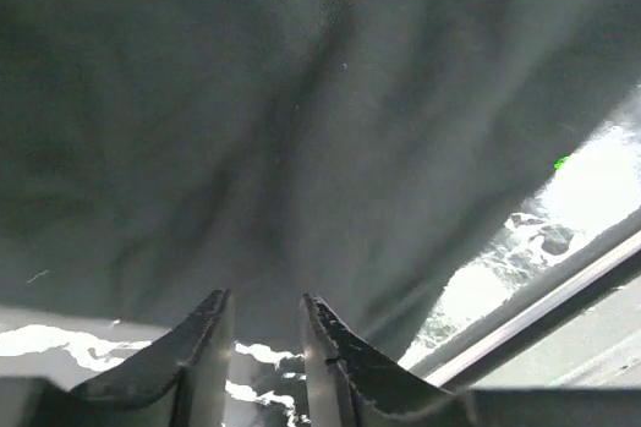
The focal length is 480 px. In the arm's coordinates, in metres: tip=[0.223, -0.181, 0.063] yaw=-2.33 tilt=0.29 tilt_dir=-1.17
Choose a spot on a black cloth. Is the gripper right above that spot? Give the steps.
Black cloth: at (125, 129)
Spot straight below the gripper: (252, 214)
Error right in the image ≈ -0.044 m
Error up in the image ≈ 0.038 m
Image right, in the arm's axes = (cos(yaw), sin(yaw)) = (cos(-2.33), sin(-2.33)) = (-0.688, -0.725)
Image up, in the arm's axes = (-sin(yaw), cos(yaw)) = (0.725, -0.688)
Move = error right · image right + error up · image up = -0.044 · (-0.688, -0.725) + 0.038 · (0.725, -0.688) = (0.058, 0.006) m
Target = tip + move = (0.223, -0.181) + (0.058, 0.006) = (0.281, -0.175) m
Length of the move = √(0.058² + 0.006²) = 0.058 m
Lined up (within 0.02 m)? 0.058 ≥ 0.02, so no
